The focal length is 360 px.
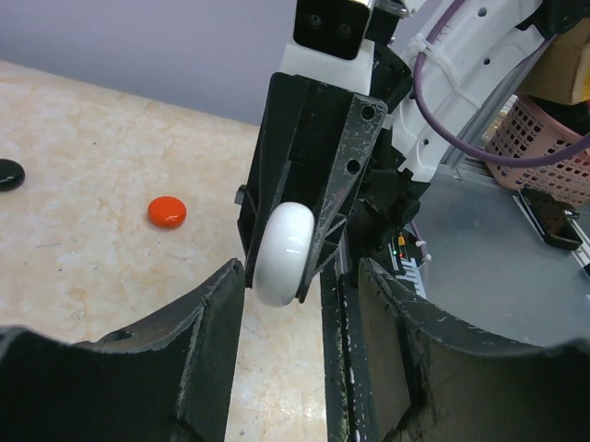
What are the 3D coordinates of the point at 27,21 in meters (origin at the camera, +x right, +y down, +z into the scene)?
(-0.485, -0.356, 0.635)

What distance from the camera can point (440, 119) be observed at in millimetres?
404

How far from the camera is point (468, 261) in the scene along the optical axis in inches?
23.88

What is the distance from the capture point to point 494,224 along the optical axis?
71.3 cm

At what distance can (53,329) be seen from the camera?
34.9 centimetres

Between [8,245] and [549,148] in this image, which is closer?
[8,245]

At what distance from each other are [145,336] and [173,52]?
71.5 cm

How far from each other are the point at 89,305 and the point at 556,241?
0.809 metres

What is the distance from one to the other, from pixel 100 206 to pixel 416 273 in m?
0.457

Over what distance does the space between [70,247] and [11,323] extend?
0.101m

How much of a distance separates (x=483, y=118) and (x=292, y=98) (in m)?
0.698

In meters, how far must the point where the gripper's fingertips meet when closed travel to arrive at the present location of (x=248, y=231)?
0.087

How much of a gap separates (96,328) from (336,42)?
1.139 feet

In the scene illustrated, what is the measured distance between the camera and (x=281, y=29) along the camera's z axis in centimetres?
64.0

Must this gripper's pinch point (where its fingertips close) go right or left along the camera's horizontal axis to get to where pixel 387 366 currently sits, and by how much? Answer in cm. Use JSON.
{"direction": "right", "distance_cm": 2.3}

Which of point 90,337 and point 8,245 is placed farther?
point 8,245

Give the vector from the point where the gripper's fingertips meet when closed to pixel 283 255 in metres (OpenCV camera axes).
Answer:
(-0.008, -0.005, -0.001)

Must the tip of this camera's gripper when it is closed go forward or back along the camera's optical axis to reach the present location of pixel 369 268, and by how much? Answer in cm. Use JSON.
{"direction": "back", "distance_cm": 1.9}

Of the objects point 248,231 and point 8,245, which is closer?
point 248,231

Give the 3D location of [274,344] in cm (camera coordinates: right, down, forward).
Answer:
(-2.9, 13.9, 40.6)

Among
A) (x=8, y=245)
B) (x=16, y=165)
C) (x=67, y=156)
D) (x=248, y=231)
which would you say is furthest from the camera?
(x=67, y=156)

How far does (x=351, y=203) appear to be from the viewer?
0.226 m

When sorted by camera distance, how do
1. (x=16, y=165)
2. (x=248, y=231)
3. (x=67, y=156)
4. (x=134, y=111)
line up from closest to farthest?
(x=248, y=231) → (x=16, y=165) → (x=67, y=156) → (x=134, y=111)

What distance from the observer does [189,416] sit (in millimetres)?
79

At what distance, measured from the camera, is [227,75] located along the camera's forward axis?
2.287 ft

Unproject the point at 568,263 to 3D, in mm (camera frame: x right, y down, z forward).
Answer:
(522, 82, 692)

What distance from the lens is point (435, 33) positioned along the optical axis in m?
0.328
